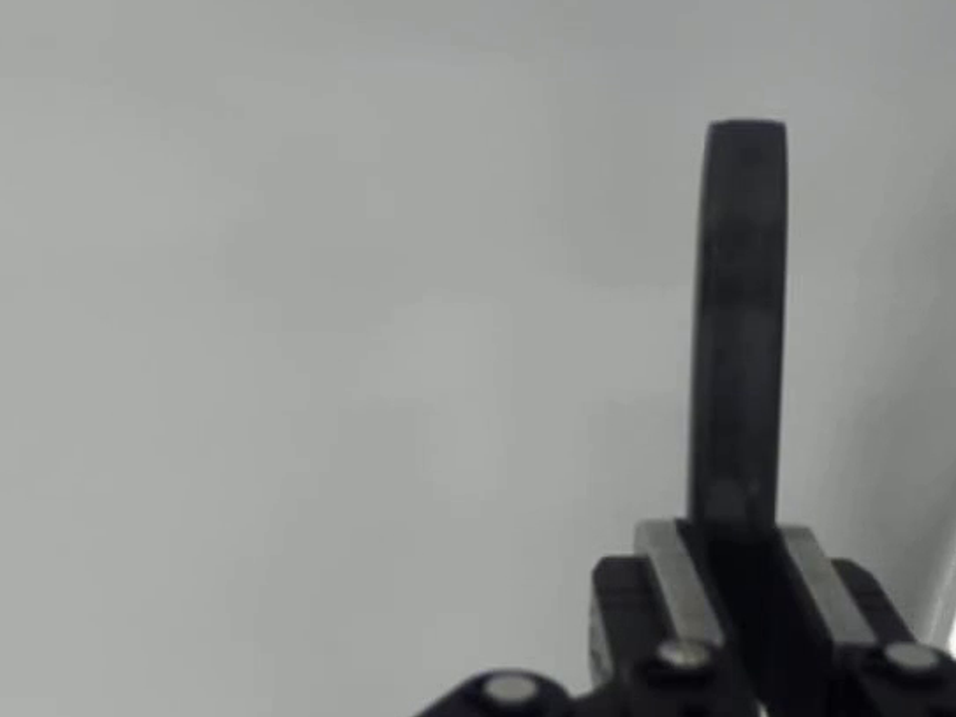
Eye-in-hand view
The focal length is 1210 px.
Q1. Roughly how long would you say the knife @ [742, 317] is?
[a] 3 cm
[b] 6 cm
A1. b

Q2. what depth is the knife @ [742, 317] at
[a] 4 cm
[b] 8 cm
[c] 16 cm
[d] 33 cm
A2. c

